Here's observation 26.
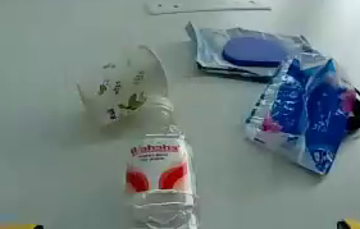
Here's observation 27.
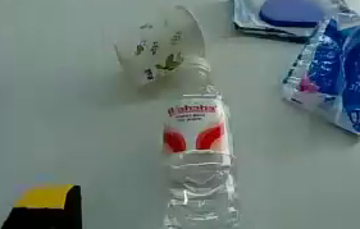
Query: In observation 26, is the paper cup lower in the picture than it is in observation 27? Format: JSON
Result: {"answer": "yes"}
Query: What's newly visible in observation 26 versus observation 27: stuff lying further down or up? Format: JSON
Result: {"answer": "up"}
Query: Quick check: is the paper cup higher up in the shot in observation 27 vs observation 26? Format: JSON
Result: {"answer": "yes"}
